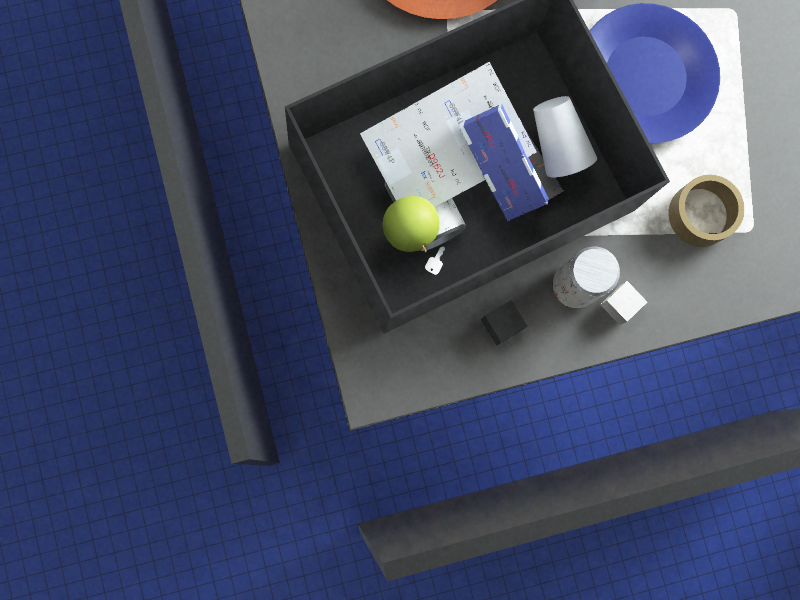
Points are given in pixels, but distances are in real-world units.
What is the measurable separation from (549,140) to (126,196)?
99.2 cm

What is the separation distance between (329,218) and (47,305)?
83.9 cm

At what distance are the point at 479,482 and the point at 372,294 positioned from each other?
30.97 inches

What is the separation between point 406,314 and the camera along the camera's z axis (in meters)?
1.468

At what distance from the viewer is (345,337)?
1.581 meters

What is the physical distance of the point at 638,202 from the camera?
60.40 inches

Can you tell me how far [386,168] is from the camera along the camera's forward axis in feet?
4.977

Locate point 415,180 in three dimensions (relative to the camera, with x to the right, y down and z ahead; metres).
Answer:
(0.020, -0.158, 1.516)

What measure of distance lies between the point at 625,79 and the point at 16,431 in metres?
1.268

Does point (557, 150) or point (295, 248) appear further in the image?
point (295, 248)

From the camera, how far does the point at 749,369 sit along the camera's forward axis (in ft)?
7.325

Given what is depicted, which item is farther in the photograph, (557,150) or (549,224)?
(549,224)

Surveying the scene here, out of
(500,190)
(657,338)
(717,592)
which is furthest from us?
(717,592)

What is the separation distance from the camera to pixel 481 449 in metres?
2.176

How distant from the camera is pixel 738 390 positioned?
222.5cm

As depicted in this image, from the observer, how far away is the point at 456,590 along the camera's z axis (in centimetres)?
213.5

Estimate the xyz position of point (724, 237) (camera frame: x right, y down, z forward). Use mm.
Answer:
(449, -86, 1587)
